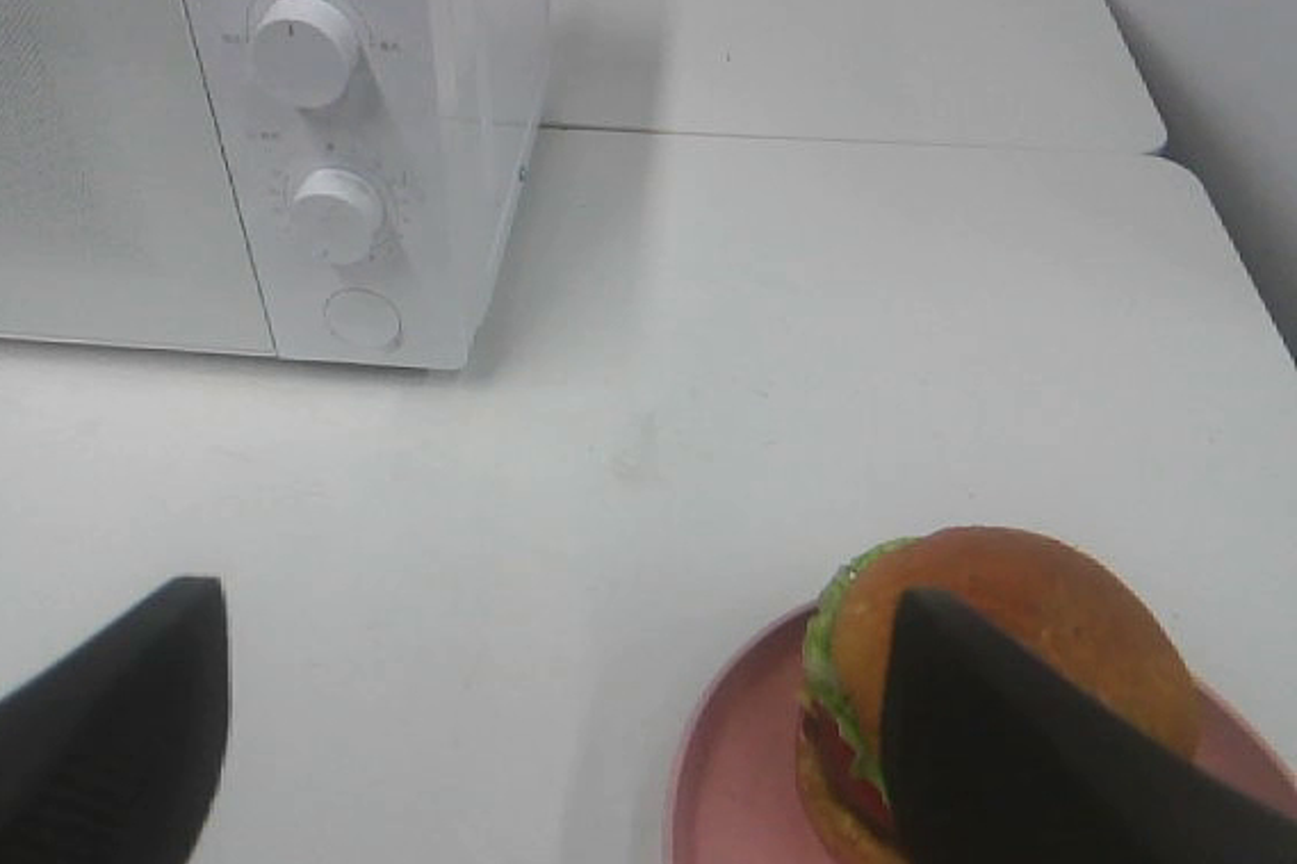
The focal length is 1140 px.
How wide must the gripper open to fit around the round button located at (302, 42)? (Unit: centimetres) 3.7 cm
So how far is the round button located at (302, 42) from the burger located at (837, 755)? (Unit: centimetres) 30.1 cm
Say the depth of the burger located at (837, 755). (Unit: centimetres) 34.7 cm
